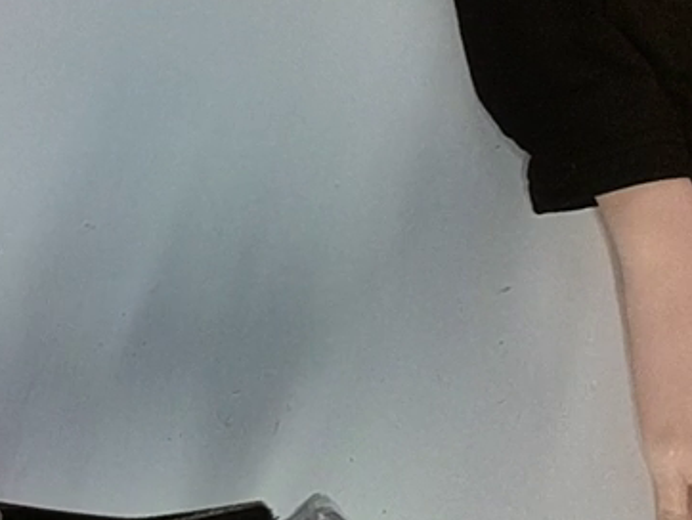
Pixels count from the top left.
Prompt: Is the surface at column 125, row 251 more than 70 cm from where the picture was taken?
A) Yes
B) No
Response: B

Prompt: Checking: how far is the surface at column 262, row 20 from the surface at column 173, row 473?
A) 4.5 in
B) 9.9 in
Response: B

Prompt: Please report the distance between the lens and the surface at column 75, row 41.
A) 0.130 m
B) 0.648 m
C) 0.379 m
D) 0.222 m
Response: C

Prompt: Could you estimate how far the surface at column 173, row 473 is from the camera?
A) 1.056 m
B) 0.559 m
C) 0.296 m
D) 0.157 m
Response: C

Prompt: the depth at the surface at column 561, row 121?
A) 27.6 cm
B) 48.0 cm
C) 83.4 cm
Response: A

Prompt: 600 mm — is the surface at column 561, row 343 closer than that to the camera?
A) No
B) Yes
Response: B

